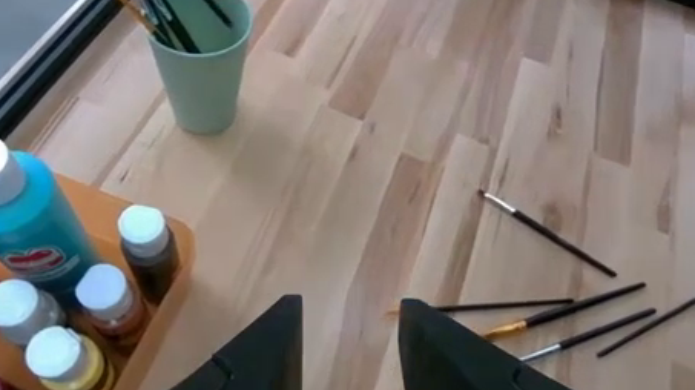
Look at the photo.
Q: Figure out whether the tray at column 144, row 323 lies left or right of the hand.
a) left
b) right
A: a
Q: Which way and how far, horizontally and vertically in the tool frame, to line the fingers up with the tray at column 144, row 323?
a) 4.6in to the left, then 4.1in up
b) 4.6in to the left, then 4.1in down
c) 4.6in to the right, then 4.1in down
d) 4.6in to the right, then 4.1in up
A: b
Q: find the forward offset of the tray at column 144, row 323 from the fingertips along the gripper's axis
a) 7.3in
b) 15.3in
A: a
